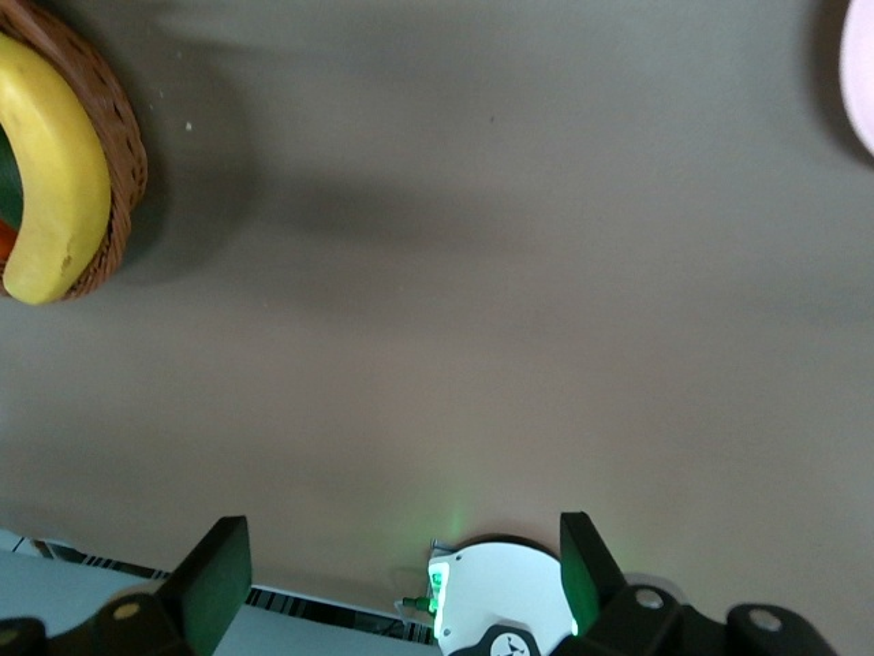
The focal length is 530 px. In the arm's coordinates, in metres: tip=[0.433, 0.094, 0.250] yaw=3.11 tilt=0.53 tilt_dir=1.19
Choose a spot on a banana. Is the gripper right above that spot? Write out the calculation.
Banana: pixel (44, 119)
Spot straight below the gripper: (492, 211)
Gap right in the image ~ -0.222 m
Gap up in the image ~ 0.078 m
Image right, in the arm's axes = (cos(yaw), sin(yaw)) = (cos(3.11), sin(3.11)) = (-1.000, 0.032)
Image up, in the arm's axes = (-sin(yaw), cos(yaw)) = (-0.032, -1.000)
Move = gap right * image right + gap up * image up = -0.222 * (-1.000, 0.032) + 0.078 * (-0.032, -1.000) = (0.220, -0.085) m
New position = tip + move = (0.433, 0.094) + (0.220, -0.085) = (0.653, 0.009) m
Distance to move = sqrt(0.220**2 + (-0.085)**2) = 0.236 m
Lined up (within 0.02 m)? 0.236 >= 0.02, so no
